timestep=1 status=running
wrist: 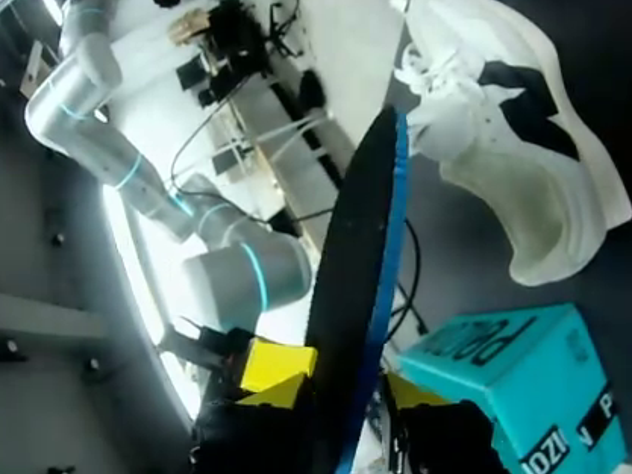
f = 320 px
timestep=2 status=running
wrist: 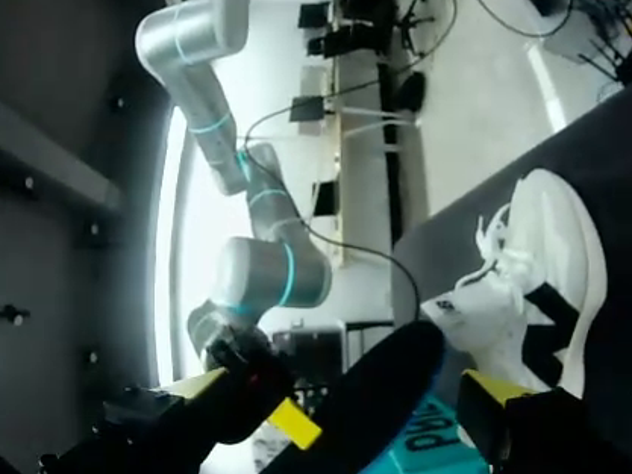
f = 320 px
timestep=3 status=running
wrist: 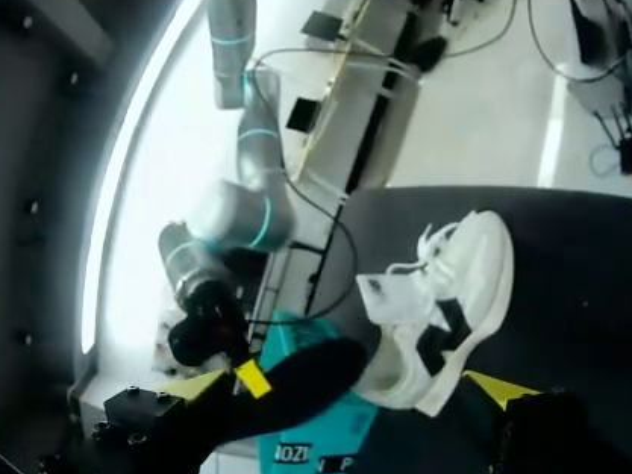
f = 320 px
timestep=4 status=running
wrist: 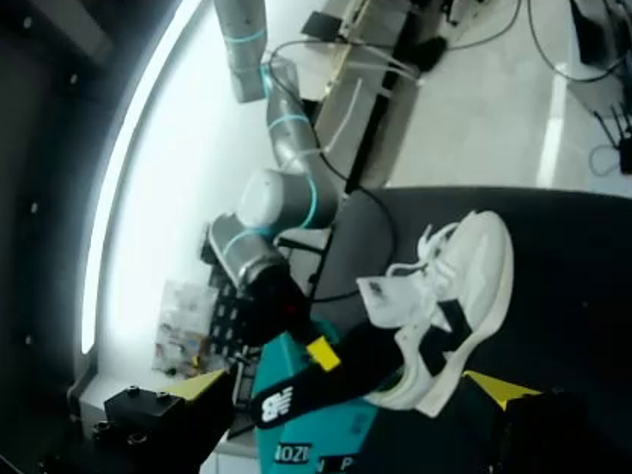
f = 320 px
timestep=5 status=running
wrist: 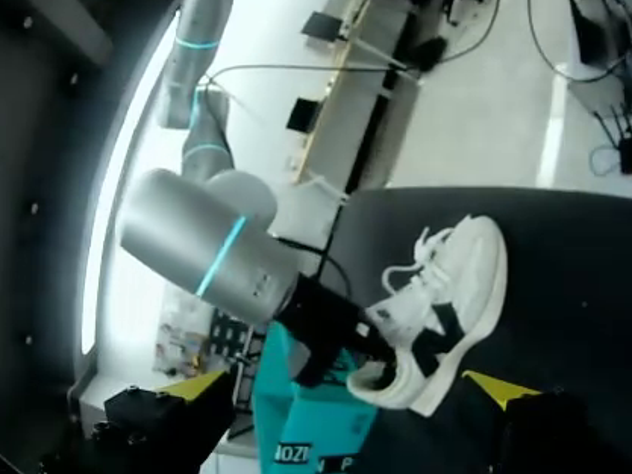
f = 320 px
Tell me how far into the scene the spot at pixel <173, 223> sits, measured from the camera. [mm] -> 273 mm
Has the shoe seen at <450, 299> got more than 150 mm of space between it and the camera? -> yes
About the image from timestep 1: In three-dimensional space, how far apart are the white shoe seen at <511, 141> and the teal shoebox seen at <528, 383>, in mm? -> 242 mm
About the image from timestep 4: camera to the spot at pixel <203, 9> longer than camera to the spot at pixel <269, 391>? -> yes
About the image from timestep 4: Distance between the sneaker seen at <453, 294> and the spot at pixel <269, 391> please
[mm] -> 275 mm
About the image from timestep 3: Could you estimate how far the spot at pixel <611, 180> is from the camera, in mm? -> 697 mm
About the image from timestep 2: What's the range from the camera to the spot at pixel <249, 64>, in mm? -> 3635 mm
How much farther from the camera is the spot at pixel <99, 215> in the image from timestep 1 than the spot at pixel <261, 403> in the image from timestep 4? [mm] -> 2684 mm
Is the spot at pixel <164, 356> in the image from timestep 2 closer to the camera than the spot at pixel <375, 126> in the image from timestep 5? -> yes
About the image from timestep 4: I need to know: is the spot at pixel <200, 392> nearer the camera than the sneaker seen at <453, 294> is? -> yes
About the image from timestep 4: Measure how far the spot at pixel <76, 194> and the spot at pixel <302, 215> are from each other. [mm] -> 3148 mm
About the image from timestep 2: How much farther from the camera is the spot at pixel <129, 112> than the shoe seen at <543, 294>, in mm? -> 2938 mm
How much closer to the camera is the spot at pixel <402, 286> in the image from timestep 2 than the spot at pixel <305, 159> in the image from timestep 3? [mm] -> 1868 mm
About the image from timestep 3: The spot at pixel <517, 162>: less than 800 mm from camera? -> no
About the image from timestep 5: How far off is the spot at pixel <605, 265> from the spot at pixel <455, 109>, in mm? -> 2088 mm
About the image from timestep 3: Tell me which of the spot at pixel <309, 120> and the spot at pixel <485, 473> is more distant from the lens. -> the spot at pixel <309, 120>
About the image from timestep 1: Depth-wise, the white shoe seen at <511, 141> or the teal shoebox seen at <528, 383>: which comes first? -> the white shoe
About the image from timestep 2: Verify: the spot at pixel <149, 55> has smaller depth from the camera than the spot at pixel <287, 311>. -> yes
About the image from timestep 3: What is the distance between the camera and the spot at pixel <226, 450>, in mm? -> 2865 mm
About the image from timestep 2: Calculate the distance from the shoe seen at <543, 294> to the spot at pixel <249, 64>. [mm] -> 4239 mm
